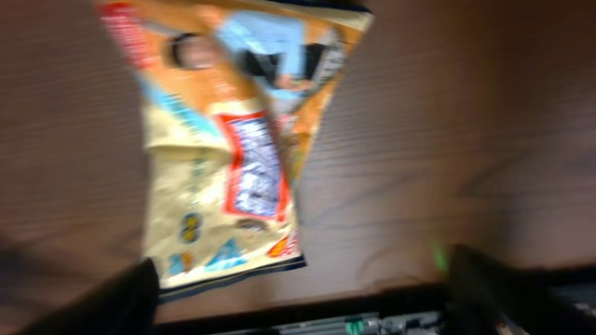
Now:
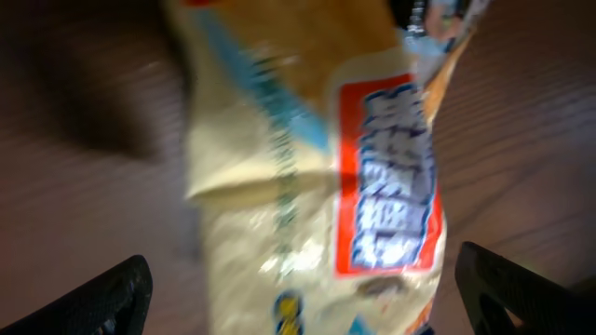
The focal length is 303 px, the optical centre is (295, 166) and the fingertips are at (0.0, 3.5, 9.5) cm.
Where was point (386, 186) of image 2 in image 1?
[259, 167]
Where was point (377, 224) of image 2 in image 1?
[252, 188]
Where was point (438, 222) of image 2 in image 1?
[285, 196]
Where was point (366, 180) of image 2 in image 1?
[245, 161]
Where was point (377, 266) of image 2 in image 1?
[248, 212]
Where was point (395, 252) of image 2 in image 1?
[261, 207]
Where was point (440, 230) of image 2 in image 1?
[287, 200]
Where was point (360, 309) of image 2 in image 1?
[235, 233]
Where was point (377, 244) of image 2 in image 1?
[251, 199]
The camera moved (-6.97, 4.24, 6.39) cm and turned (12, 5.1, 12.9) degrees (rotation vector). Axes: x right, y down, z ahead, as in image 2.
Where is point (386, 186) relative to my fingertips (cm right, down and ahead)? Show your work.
In image 1: (259, 167)
Lens distortion: small
Without the rotation = (259, 167) rotated by (-12, -5.1, -12.9) degrees = (239, 243)
Parallax in x = 239 - 386 = -147 px
Pixels from centre = 239 - 295 = -56 px
Depth = (focal length · move right - pixels from centre · move ahead) / parallax = (303 · (-6.97) - (-56) · 6.39) / (-147) = (-2111.91 - (-357.84)) / (-147) = -1754.07 / (-147) = 11.9 cm
Right of the camera = (x - centre x) · depth / focal length = (386 - 295) · 11.9 / 303 = 3.6 cm
Down from the camera = (y - centre y) · depth / focal length = (186 - 166) · 11.9 / 303 = 0.8 cm
From the fingertips = (right, down, depth) - fingertips = (3.6, 0.8, 11.9) - (0.0, 3.5, 9.5) = (3.6, -2.7, 2.4) cm
Is that point where the fingertips would close? no
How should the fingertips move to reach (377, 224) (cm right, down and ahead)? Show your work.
In image 1: (252, 188)
Lens distortion: small
Without the rotation = (252, 188) rotated by (-12, -5.1, -12.9) degrees = (236, 267)
Parallax in x = 236 - 377 = -141 px
Pixels from centre = 236 - 295 = -59 px
Depth = (focal length · move right - pixels from centre · move ahead) / parallax = (303 · (-6.97) - (-59) · 6.39) / (-141) = (-2111.91 - (-377.01)) / (-141) = -1734.9 / (-141) = 12.3 cm
Right of the camera = (x - centre x) · depth / focal length = (377 - 295) · 12.3 / 303 = 3.3 cm
Down from the camera = (y - centre y) · depth / focal length = (224 - 166) · 12.3 / 303 = 2.4 cm
From the fingertips = (right, down, depth) - fingertips = (3.3, 2.4, 12.3) - (0.0, 3.5, 9.5) = (3.3, -1.1, 2.8) cm
Is that point where the fingertips would close? no
